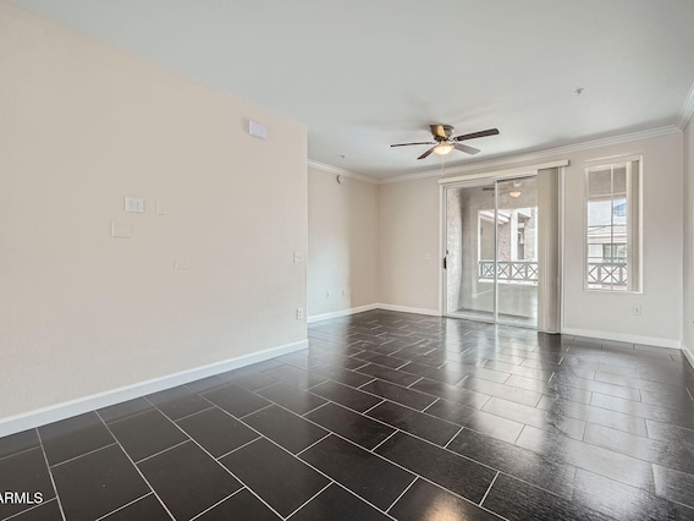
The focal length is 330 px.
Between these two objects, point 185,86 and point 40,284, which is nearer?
point 40,284

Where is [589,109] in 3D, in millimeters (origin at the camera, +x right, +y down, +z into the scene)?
(2603, -1621, 3558)

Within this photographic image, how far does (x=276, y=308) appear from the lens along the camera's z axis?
3.75 meters

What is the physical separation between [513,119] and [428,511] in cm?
394

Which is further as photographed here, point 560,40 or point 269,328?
point 269,328

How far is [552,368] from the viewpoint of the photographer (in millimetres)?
3331

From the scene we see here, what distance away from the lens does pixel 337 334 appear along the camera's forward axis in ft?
15.6

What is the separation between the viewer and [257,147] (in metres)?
3.52

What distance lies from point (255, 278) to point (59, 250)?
162 centimetres

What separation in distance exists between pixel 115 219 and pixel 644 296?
19.3 ft

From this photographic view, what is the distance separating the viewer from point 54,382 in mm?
2272

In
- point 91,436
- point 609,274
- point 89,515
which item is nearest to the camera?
point 89,515

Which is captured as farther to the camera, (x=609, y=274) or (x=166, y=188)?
(x=609, y=274)

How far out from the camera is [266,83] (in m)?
3.06

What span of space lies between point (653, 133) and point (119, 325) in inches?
242

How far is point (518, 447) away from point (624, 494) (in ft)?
1.64

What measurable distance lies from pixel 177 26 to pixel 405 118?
2.35m

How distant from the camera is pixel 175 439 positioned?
2.08 m

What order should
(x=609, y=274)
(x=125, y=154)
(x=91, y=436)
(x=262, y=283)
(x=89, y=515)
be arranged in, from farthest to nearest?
(x=609, y=274) > (x=262, y=283) > (x=125, y=154) > (x=91, y=436) > (x=89, y=515)

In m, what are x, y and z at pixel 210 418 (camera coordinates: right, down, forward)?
(-0.97, 1.12, 2.35)

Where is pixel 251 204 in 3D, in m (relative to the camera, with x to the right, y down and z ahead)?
(-1.01, -0.58, 3.46)

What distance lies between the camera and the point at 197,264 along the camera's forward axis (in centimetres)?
303

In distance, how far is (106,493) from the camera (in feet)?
5.28
